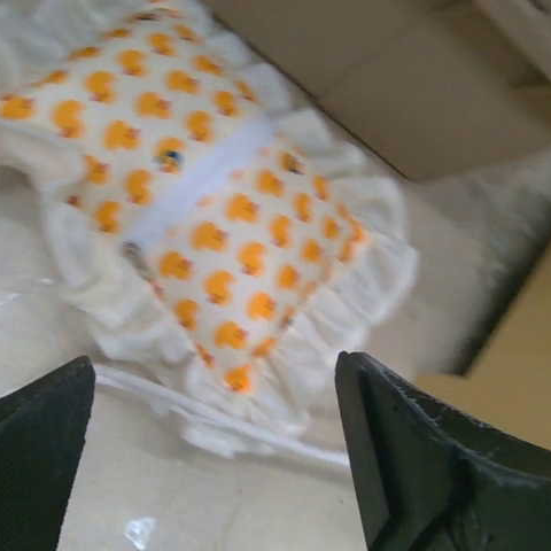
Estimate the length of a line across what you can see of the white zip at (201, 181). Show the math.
Real span ≈ 10.1 cm
Opposite edges: (128, 257), (264, 117)
Span in the image = √((264 − 128)² + (257 − 117)²) = 195 px
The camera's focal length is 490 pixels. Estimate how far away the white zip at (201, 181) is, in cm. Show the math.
Depth = focal length × real span / span in the image = 490 × 10.1 / 195 = 25.4 cm
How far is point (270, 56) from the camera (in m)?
0.312
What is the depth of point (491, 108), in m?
0.263
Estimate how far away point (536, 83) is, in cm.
23.2
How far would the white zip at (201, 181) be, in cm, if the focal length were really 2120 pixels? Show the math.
Depth = focal length × real span / span in the image = 2120 × 10.1 / 195 = 109.8 cm
